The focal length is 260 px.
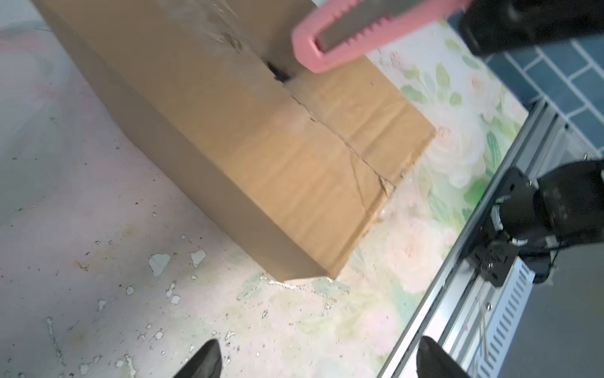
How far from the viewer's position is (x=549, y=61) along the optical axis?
0.477 metres

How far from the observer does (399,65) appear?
437 mm

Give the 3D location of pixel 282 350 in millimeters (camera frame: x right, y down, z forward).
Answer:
(-19, 158, 264)

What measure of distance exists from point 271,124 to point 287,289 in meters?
0.192

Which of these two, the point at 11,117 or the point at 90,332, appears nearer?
the point at 90,332

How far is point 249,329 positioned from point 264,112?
8.28 inches

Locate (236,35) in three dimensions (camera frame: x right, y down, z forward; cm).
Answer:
(-3.9, -8.6, 16.2)

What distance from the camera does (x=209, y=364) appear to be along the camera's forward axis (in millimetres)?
81

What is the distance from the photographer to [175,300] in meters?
0.257

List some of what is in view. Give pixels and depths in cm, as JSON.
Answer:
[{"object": "pink knife", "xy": [356, 18], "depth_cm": 11.1}, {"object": "grey blade", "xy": [376, 6], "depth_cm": 10.2}]

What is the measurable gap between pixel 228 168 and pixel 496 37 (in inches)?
4.77

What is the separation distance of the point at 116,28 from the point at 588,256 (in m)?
0.681

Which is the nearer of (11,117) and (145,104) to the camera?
(145,104)

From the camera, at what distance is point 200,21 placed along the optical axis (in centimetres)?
15.9

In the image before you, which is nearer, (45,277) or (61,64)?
(45,277)

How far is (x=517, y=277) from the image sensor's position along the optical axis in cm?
36.2

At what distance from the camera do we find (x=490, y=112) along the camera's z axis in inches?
18.18

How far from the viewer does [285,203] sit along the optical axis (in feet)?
0.456
